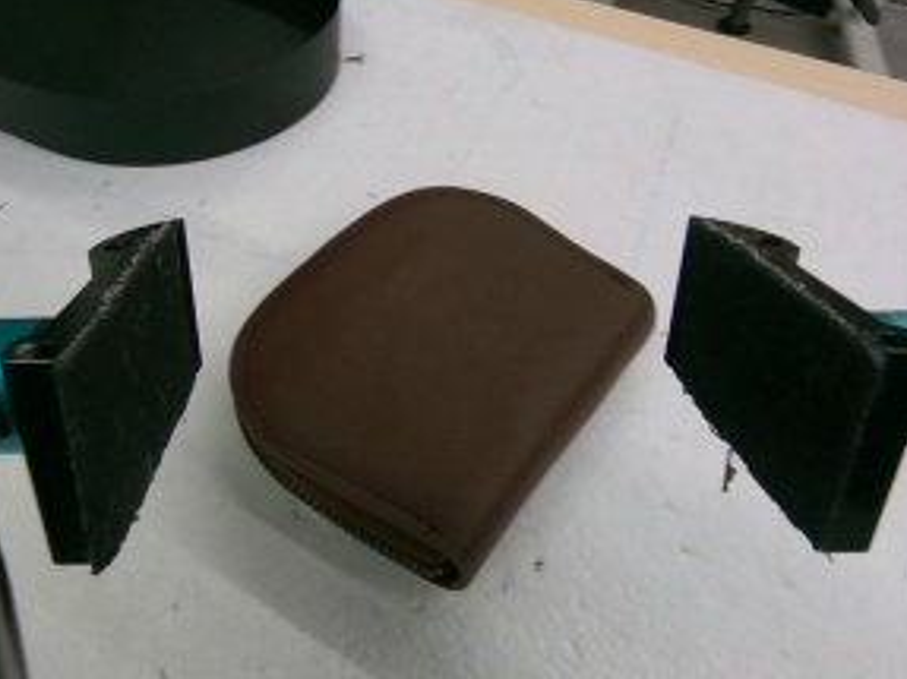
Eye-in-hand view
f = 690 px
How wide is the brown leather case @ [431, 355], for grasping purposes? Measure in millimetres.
82 mm
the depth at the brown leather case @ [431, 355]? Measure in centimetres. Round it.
17 cm
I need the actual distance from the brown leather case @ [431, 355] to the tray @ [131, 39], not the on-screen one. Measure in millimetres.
234 mm
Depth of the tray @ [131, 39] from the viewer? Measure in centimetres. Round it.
32 cm
